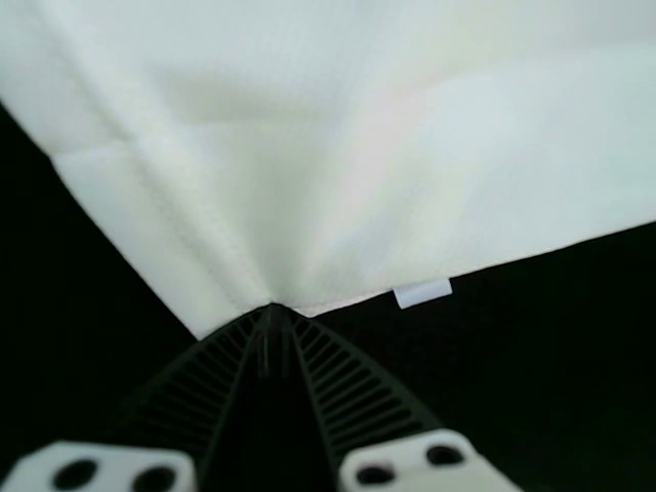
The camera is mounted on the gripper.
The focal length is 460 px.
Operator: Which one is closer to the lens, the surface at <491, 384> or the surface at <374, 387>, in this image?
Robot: The surface at <374, 387>
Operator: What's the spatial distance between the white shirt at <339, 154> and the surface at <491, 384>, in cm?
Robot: About 8.9 centimetres
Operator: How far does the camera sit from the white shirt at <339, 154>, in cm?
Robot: About 14.2 centimetres
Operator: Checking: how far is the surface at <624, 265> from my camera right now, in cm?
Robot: About 14.8 centimetres
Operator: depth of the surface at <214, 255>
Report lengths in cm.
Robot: About 14.5 centimetres
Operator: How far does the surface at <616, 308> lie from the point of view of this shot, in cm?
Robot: About 14.9 centimetres
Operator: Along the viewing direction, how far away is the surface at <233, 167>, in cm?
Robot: About 14.0 centimetres
